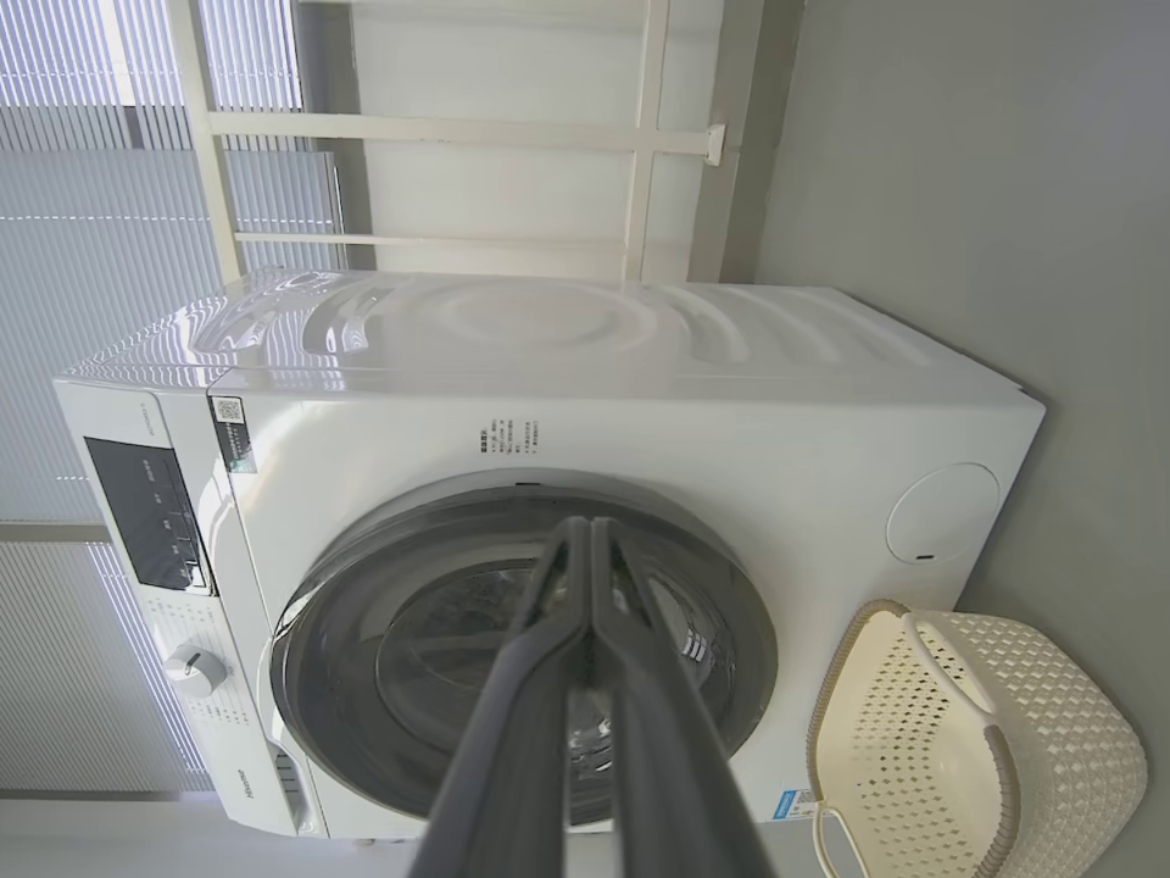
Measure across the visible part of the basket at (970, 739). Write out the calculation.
Real size ≈ 29.7 cm
Edges: (807, 739), (1138, 739)
Apparent size = 1138 - 807 = 331 px
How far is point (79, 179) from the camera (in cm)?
108.8
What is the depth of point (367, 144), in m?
1.062
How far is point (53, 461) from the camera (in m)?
1.318
